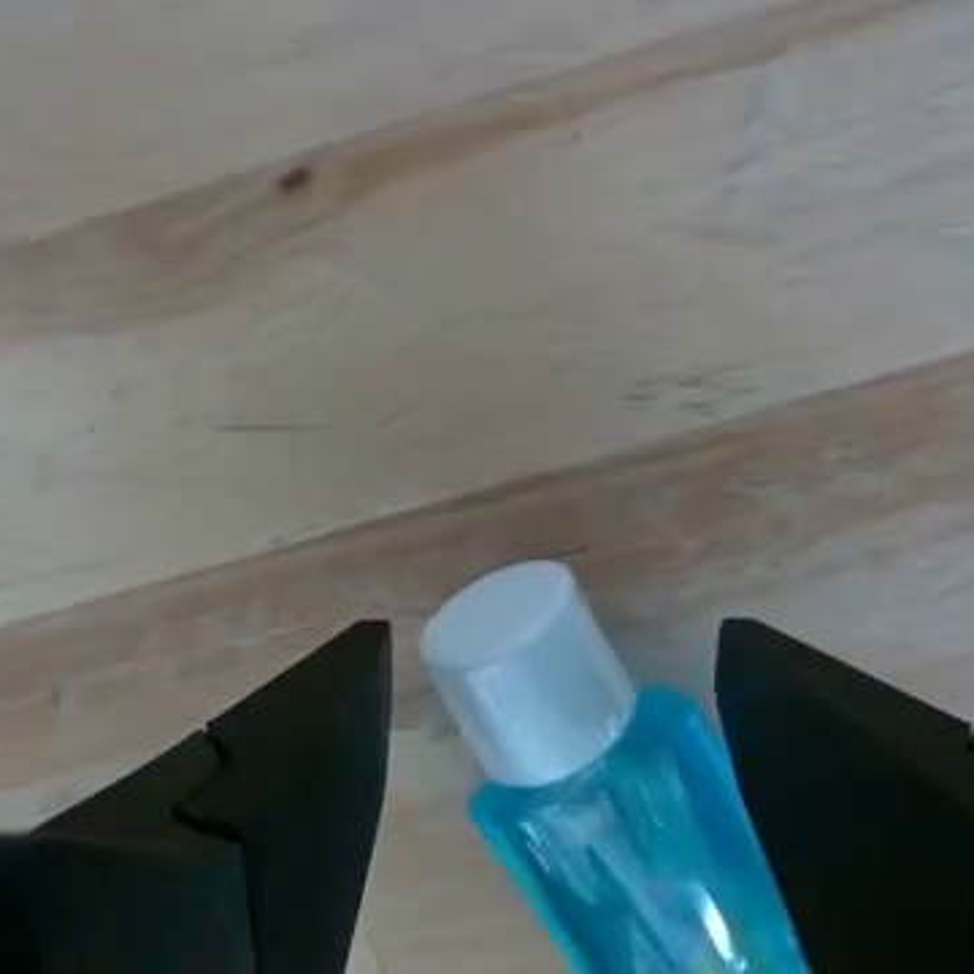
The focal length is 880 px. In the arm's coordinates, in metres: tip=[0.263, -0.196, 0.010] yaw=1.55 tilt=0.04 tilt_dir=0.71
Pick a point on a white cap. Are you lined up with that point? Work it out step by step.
White cap: at (531, 677)
Spot straight below the gripper: (545, 621)
Gap right in the image ≈ -0.002 m
Gap up in the image ≈ -0.007 m
Image right, in the arm's axes = (cos(yaw), sin(yaw)) = (cos(1.55), sin(1.55)) = (0.021, 1.000)
Image up, in the arm's axes = (-sin(yaw), cos(yaw)) = (-1.000, 0.021)
Move = gap right · image right + gap up · image up = -0.002 · (0.021, 1.000) + (-0.007) · (-1.000, 0.021) = (0.007, -0.002) m
New position = tip + move = (0.263, -0.196) + (0.007, -0.002) = (0.270, -0.198) m
Distance to move = √(0.007² + (-0.002)²) = 0.007 m
Lined up (within 0.02 m)? 0.007 < 0.02, so yes
